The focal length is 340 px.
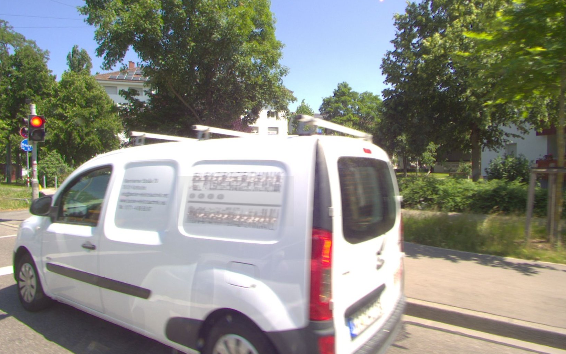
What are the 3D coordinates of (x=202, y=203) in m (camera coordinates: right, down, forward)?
(-0.55, 0.18, 2.35)

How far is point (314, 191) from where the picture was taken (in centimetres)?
193

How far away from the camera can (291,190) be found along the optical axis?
204 cm

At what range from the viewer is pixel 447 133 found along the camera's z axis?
13.6 metres

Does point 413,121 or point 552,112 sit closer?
point 552,112

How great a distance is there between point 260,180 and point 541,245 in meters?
5.81

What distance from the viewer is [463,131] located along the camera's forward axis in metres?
13.4

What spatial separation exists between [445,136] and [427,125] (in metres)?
0.82

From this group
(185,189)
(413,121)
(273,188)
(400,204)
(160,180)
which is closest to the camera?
(273,188)

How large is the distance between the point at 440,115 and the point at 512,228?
9005 mm

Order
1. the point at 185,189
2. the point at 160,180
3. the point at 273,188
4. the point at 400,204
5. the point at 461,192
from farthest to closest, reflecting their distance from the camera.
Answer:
1. the point at 461,192
2. the point at 400,204
3. the point at 160,180
4. the point at 185,189
5. the point at 273,188

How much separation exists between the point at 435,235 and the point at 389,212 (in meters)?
4.43

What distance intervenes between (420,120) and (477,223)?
837 cm

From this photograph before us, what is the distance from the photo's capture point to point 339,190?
1961 millimetres

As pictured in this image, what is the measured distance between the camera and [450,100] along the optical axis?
14.3m

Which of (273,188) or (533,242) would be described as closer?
(273,188)

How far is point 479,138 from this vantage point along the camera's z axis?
13.6 meters

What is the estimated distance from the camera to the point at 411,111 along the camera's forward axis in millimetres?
13867

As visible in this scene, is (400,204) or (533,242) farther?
(533,242)

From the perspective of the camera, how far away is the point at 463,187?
9896 mm

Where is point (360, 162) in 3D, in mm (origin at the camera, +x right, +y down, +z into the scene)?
(499, -89, 2170)

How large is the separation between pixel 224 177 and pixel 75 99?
33.7 m

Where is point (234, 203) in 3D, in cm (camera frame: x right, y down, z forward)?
(-32, 16, 223)
